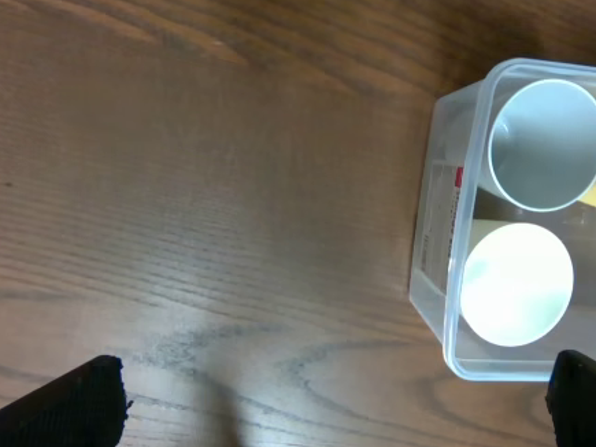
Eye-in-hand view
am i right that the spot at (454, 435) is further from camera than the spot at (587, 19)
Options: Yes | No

Yes

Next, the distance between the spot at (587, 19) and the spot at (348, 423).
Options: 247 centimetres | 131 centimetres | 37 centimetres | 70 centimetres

37 centimetres

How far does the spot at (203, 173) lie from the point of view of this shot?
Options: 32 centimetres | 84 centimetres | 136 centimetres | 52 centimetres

32 centimetres

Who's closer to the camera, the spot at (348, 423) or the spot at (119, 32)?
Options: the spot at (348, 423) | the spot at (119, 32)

the spot at (119, 32)

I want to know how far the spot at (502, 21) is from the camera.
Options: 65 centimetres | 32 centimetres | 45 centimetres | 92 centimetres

32 centimetres

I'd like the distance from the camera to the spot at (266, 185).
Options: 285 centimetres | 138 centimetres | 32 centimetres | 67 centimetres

32 centimetres

